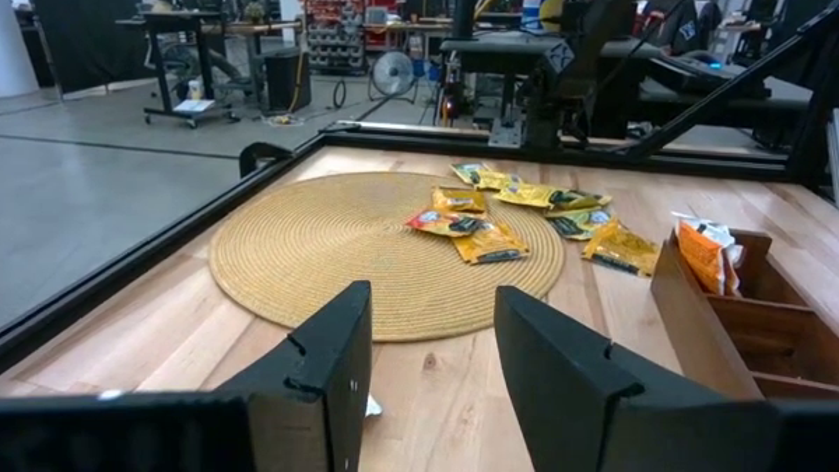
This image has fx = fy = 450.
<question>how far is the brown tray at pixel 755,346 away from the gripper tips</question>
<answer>around 318 millimeters</answer>
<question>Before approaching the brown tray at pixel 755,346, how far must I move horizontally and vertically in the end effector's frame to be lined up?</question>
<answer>right by 237 millimeters, down by 130 millimeters</answer>
